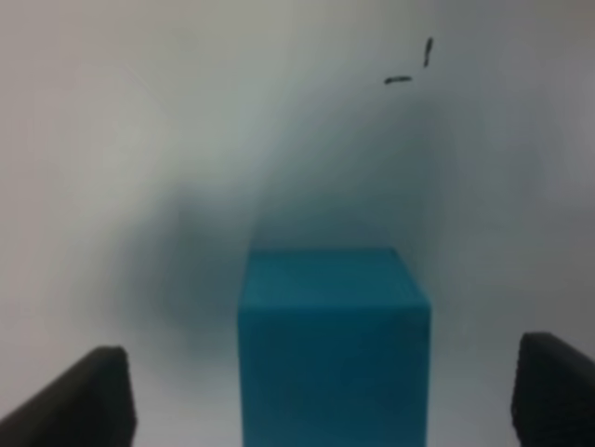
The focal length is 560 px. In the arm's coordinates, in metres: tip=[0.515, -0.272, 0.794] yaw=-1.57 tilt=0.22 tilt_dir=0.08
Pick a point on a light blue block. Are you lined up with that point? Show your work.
Light blue block: pixel (333, 321)
Going straight down, the gripper lands at: (311, 365)
Gap right in the picture ≈ 0.005 m
Gap up in the picture ≈ 0.010 m
Picture right, in the arm's axes = (cos(yaw), sin(yaw)) = (cos(-1.57), sin(-1.57)) = (0.001, -1.000)
Picture up, in the arm's axes = (-sin(yaw), cos(yaw)) = (1.000, 0.001)
Move = gap right · picture right + gap up · picture up = 0.005 · (0.001, -1.000) + 0.010 · (1.000, 0.001) = (0.010, -0.005) m
Goal = tip + move = (0.515, -0.272) + (0.010, -0.005) = (0.525, -0.277) m
Length of the move = √(0.010² + (-0.005)²) = 0.011 m
Lined up (within 0.02 m)? 0.011 < 0.02, so yes
